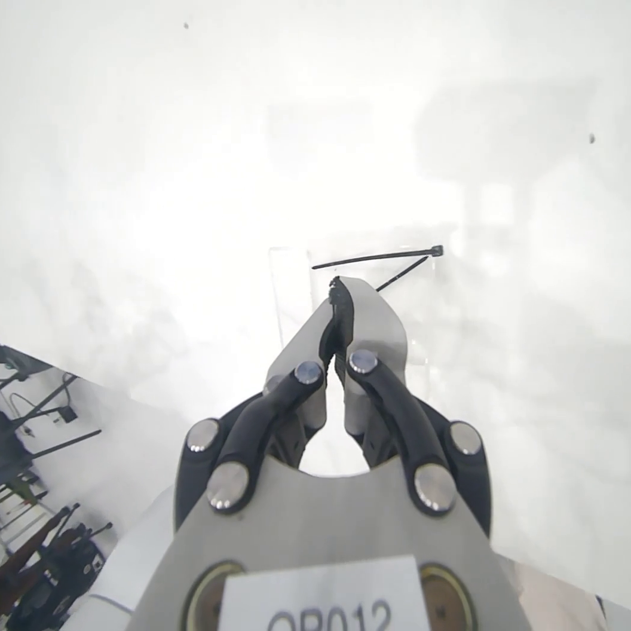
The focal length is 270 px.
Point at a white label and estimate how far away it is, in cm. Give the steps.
Location: (377, 594)
Endpoints: (223, 593), (421, 593)
Span in the image = 421 − 223 = 198 px
Physical span ≈ 3.3 cm
Distance from the camera = focal length × physical span ÷ span in the image = 270 × 3.3 ÷ 198 = 4.5 cm
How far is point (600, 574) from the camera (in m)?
0.184
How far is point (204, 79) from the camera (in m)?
0.174
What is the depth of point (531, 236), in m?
0.139
